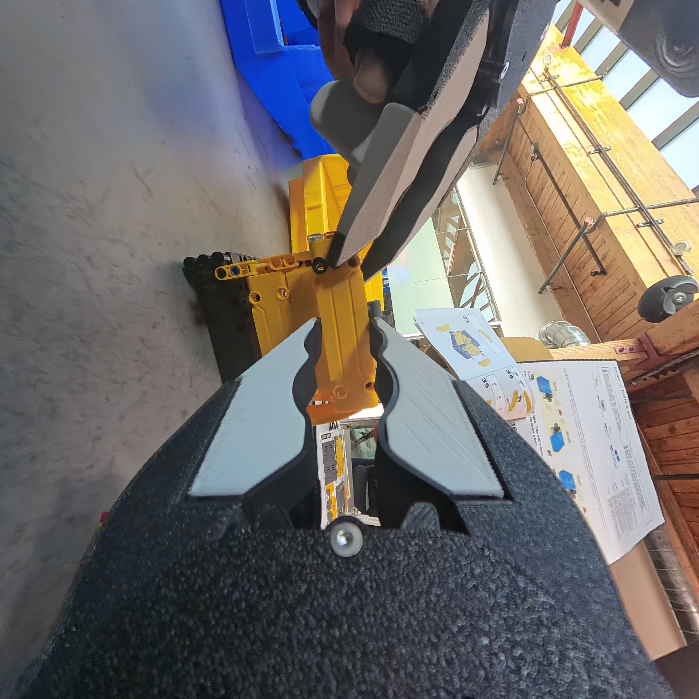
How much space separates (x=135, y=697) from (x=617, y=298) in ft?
15.27

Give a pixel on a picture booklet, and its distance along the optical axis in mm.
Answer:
[492, 378], 363 mm

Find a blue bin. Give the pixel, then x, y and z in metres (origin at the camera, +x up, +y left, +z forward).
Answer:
(272, 56), at (0.264, 0.069, 0.264)

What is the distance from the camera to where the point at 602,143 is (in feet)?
11.43

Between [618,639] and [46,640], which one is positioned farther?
[46,640]

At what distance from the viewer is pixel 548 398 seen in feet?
1.42

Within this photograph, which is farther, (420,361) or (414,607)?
(420,361)

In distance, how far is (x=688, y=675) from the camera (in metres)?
0.35

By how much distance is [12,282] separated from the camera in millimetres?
88

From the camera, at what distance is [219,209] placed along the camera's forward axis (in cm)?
21.4

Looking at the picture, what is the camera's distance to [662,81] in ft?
11.38

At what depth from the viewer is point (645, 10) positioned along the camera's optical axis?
0.12m

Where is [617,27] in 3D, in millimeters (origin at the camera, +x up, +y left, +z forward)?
(140, -117, 128)

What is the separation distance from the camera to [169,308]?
0.497 ft

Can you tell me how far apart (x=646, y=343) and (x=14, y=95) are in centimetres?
347.8

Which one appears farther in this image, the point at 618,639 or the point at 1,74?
the point at 1,74

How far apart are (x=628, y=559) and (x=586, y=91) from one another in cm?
540.0

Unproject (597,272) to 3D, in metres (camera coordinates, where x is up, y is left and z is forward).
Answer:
(0.941, -3.021, 3.566)
